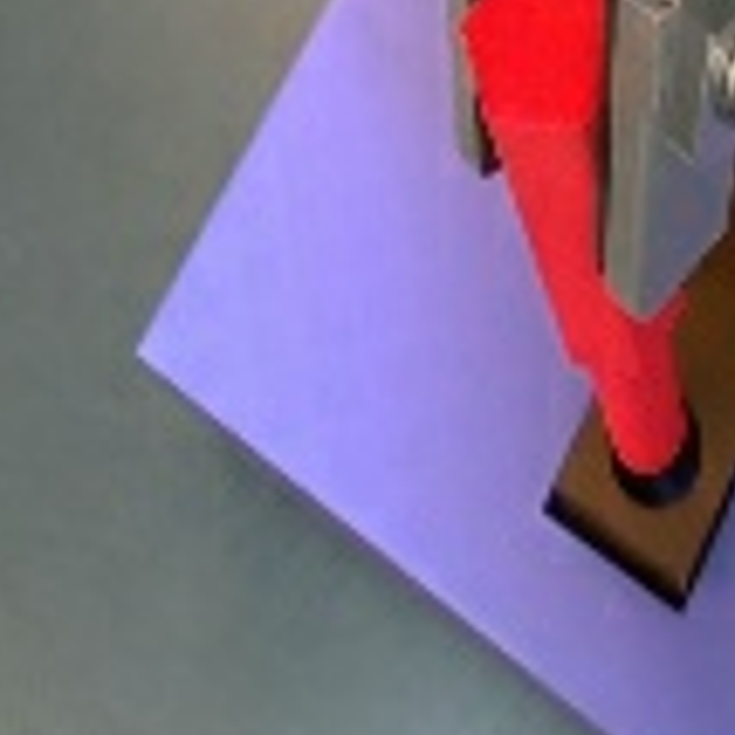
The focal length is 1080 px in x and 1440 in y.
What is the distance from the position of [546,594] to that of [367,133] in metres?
0.10

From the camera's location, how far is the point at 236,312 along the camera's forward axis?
0.26 meters

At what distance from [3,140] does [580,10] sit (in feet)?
0.87

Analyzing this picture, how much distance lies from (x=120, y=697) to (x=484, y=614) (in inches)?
4.72

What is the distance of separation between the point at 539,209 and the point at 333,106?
12.8 centimetres

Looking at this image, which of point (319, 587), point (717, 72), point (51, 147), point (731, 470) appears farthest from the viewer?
point (51, 147)

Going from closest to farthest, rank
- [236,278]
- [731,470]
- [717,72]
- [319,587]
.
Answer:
[717,72] < [731,470] < [236,278] < [319,587]

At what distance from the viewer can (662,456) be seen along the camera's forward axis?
19.8 cm

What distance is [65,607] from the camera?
1.011ft

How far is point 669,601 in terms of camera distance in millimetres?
213

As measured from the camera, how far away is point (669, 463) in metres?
0.20

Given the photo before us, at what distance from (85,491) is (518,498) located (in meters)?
0.14

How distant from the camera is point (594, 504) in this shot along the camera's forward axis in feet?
0.70

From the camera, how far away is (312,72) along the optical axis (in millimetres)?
269

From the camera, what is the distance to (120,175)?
1.122 feet

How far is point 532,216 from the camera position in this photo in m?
0.15

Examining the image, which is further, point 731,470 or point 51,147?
point 51,147

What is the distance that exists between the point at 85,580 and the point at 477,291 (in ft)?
0.44

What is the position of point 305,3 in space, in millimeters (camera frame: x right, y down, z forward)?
(-18, -85, 342)

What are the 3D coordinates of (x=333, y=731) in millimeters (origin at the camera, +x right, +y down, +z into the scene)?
(-8, 70, 279)

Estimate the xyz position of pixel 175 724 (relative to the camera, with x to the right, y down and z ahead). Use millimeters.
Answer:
(-50, 71, 291)

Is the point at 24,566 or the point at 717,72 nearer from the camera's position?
the point at 717,72

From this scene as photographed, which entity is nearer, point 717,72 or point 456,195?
point 717,72
